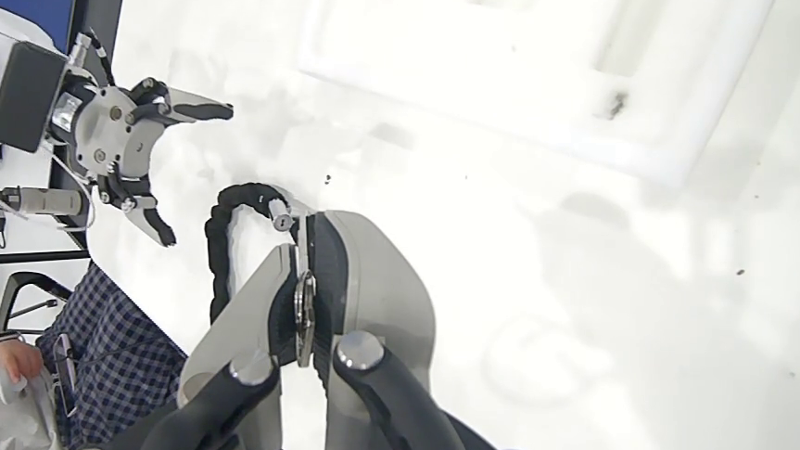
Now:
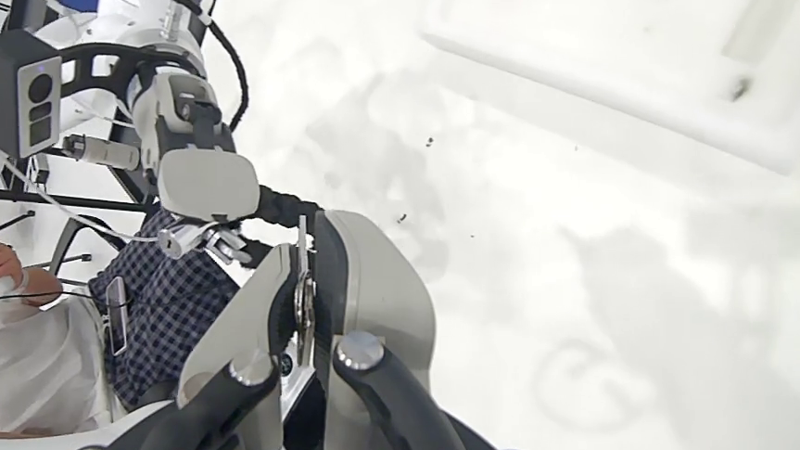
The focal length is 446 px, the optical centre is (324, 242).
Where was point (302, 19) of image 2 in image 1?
[194, 58]
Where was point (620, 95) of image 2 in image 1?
[495, 122]
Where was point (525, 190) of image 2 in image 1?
[422, 225]
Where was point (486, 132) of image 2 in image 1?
[378, 166]
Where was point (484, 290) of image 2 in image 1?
hidden
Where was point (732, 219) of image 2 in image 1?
[629, 243]
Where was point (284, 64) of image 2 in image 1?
hidden
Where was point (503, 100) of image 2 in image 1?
[391, 131]
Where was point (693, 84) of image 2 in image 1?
[567, 105]
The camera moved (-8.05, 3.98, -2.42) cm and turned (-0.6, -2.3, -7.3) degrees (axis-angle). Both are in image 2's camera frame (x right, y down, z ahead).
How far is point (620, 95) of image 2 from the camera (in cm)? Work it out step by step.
Same point in image 1: (495, 122)
Lens distortion: too large to triangulate
Estimated depth ~ 31.4 cm
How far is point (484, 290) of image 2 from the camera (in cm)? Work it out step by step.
Same point in image 1: hidden, so can't triangulate
Estimated depth ~ 41.1 cm
